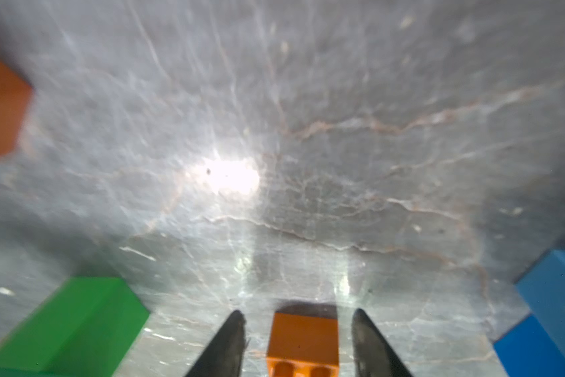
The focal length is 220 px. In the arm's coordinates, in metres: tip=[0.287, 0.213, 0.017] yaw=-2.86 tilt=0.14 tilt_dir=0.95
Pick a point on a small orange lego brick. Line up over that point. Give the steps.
Small orange lego brick: at (303, 339)
Where the gripper would land: (301, 298)
Error right in the picture ≈ 0.002 m
Error up in the picture ≈ -0.013 m
Picture right, in the arm's axes = (cos(yaw), sin(yaw)) = (cos(-2.86), sin(-2.86)) = (-0.961, -0.278)
Picture up, in the arm's axes = (-sin(yaw), cos(yaw)) = (0.278, -0.961)
Move = error right · picture right + error up · picture up = 0.002 · (-0.961, -0.278) + (-0.013) · (0.278, -0.961) = (-0.006, 0.012) m
Goal = tip + move = (0.287, 0.213) + (-0.006, 0.012) = (0.281, 0.225) m
Distance to move = √((-0.006)² + 0.012²) = 0.013 m
Lined up before the move (within 0.02 m)? 0.013 < 0.02, so yes
